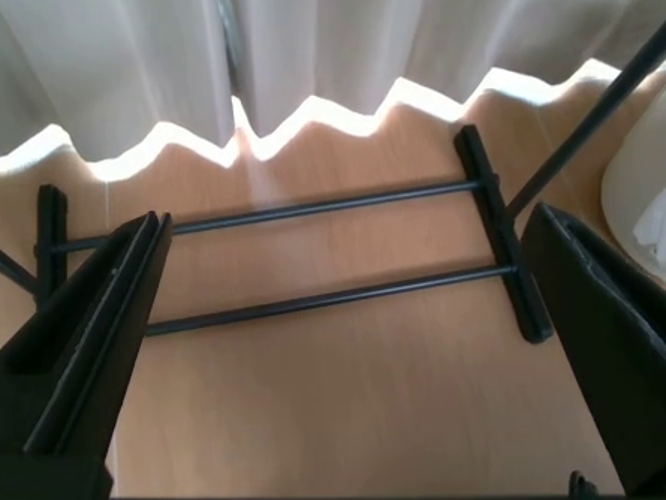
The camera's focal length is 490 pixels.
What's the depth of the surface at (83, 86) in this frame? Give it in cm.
68.9
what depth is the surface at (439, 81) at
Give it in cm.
90.9
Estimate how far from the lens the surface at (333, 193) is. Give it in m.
0.874
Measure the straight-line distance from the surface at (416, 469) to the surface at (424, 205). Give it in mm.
427
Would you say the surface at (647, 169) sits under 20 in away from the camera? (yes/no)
no
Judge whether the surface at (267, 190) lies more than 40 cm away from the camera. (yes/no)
yes
